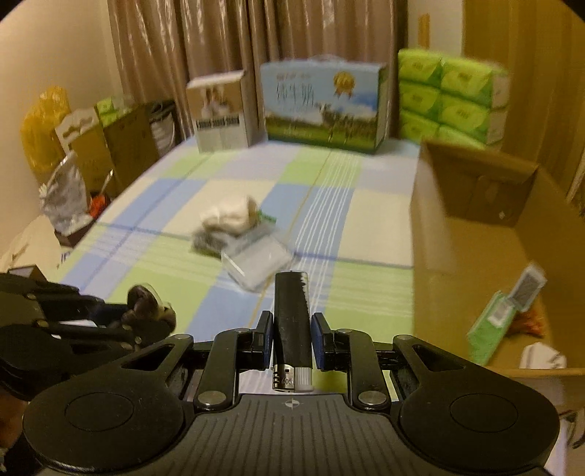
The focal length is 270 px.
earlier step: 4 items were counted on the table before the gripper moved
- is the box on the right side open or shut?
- it's open.
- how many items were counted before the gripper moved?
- 4 items were counted.
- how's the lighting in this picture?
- bright and fairly even
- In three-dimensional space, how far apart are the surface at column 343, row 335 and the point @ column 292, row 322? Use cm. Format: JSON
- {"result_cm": 4.9}
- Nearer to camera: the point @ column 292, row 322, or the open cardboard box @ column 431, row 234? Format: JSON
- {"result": "point @ column 292, row 322"}
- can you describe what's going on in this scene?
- a black gripper is reaching over a table with a striped covering, with a dark slim object upright between its jaws. a few pale and clear items lie in the middle of the table, and there's an open box on the right with some things inside. more boxes and a stack of green packs sit at the back in front of some curtains.
